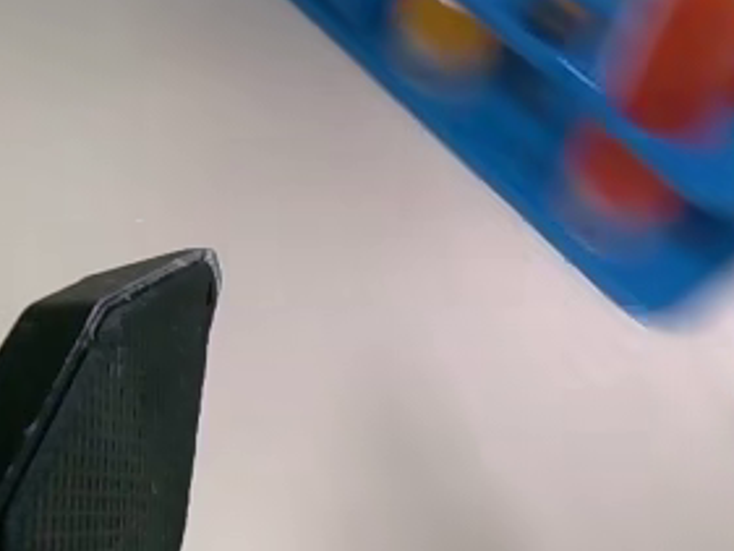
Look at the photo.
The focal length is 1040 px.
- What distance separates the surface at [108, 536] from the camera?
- about 7.8 cm
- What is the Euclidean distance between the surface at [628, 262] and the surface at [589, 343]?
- about 2.5 cm
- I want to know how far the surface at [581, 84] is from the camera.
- about 23.9 cm
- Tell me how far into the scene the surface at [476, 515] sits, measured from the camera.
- about 21.9 cm
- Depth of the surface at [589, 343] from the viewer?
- about 25.4 cm
